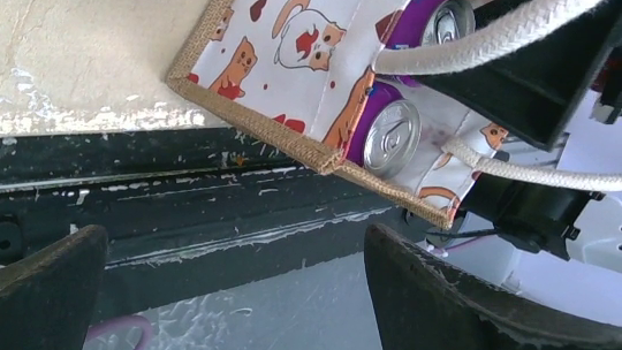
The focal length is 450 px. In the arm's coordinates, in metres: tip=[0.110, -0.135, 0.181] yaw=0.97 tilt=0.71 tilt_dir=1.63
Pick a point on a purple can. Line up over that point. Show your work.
Purple can: at (439, 17)
Going straight down, the gripper lands at: (86, 102)
Offset right in the image ≈ 0.179 m
Offset up in the image ≈ 0.052 m
Image right, in the arm's axes = (cos(yaw), sin(yaw)) = (cos(0.97), sin(0.97)) = (0.565, 0.825)
Image up, in the arm's axes = (-sin(yaw), cos(yaw)) = (-0.825, 0.565)
Move = offset right · image right + offset up · image up = 0.179 · (0.565, 0.825) + 0.052 · (-0.825, 0.565) = (0.058, 0.177) m
Target = tip + move = (0.110, -0.135) + (0.058, 0.177) = (0.168, 0.042) m
Distance to move = √(0.058² + 0.177²) = 0.186 m
Lined up before moving (within 0.02 m)? 0.186 ≥ 0.02, so no
